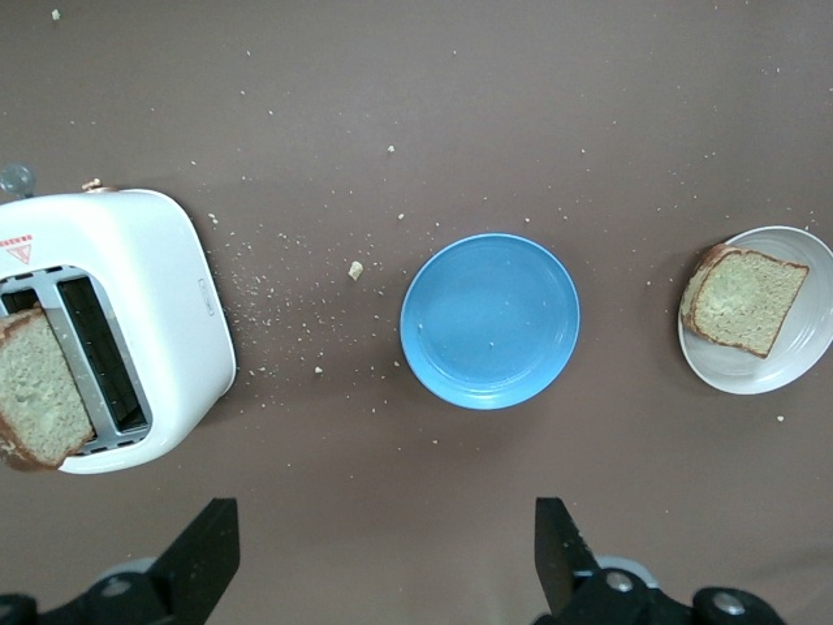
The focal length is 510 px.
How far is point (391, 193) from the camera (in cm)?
53.0
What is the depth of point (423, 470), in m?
0.613
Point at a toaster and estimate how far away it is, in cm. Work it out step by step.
Location: (111, 261)
Edge pixels: (73, 194), (157, 456)
Size in pixels = √((157 − 73)² + (456 − 194)²) = 275 px
Physical size ≈ 21.3 cm
Distance from the camera = focal length × physical size / size in pixels = 510 × 21.3 / 275 = 39.5 cm
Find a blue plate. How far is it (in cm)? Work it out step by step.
Location: (490, 309)
Edge pixels: (401, 320), (578, 320)
Size in pixels = 578 − 401 = 177 px
Physical size ≈ 19.5 cm
Distance from the camera = focal length × physical size / size in pixels = 510 × 19.5 / 177 = 56.2 cm
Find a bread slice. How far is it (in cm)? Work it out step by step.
Location: (742, 292)
Edge pixels: (717, 342), (760, 253)
Size in pixels = √((760 − 717)² + (342 − 253)²) = 99 px
Physical size ≈ 10.6 cm
Distance from the camera = focal length × physical size / size in pixels = 510 × 10.6 / 99 = 54.6 cm
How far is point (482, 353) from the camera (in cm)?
57.5
